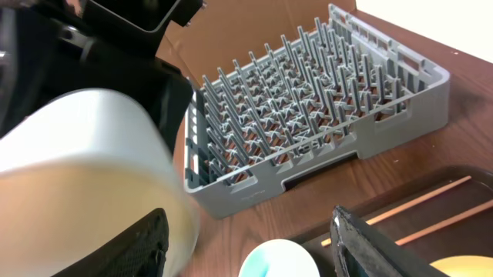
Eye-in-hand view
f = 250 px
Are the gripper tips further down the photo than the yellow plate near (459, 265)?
no
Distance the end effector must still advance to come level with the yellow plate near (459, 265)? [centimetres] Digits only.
14.0
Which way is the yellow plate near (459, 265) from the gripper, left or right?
right
